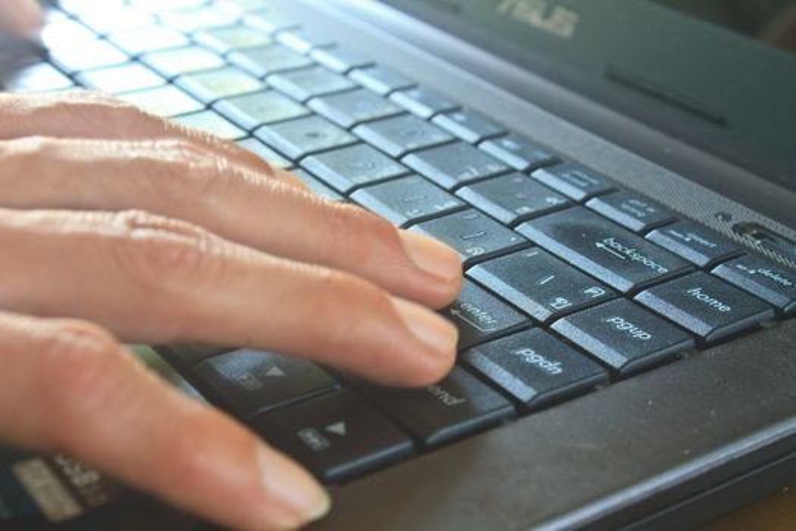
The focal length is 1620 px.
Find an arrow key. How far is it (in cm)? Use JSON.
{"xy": [335, 436], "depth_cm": 20.7}
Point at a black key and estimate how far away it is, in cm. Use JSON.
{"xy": [602, 249], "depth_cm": 25.7}
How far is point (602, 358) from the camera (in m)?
0.227
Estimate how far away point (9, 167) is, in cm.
23.9
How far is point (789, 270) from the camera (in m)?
0.256
